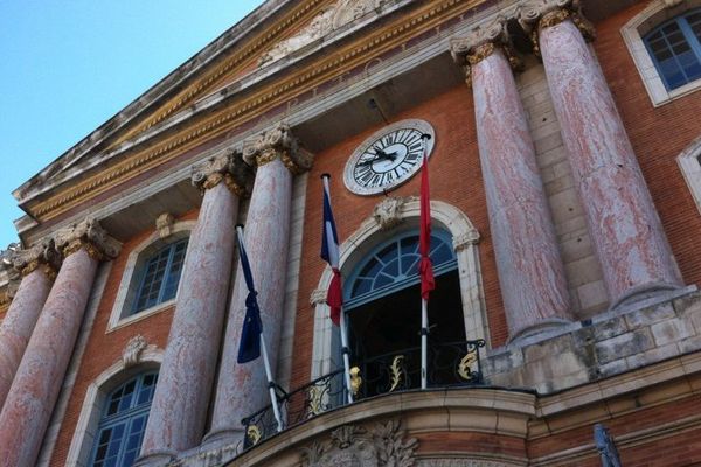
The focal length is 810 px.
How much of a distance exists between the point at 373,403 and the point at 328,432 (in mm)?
685

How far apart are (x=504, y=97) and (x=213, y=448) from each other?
7188 millimetres

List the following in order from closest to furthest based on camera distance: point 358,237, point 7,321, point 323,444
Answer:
point 323,444 → point 358,237 → point 7,321

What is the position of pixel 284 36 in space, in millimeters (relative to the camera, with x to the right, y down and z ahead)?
(-1581, -4716, 19438)

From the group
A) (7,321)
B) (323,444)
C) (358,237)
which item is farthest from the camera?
(7,321)

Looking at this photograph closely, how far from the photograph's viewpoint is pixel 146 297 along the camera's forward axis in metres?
17.4

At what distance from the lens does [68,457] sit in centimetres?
1464

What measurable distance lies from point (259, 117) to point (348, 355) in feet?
26.6

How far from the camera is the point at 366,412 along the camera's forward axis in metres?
9.43

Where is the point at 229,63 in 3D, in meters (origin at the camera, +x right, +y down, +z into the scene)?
(-2.92, -4.10, 19.59)

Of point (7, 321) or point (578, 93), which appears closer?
point (578, 93)

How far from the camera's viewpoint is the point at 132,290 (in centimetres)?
1777

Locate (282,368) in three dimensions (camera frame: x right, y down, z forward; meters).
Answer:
(-1.10, 2.17, 13.04)

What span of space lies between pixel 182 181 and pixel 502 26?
24.9ft

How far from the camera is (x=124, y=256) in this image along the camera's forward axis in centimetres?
1866

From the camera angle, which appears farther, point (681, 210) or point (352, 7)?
point (352, 7)

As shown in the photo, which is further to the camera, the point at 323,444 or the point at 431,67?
the point at 431,67

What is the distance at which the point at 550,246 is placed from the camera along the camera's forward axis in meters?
10.9

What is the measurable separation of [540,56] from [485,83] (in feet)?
4.41

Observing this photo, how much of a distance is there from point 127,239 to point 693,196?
41.7ft

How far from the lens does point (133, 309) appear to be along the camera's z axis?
17312mm

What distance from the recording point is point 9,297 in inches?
818

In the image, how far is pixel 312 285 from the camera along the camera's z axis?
1421cm
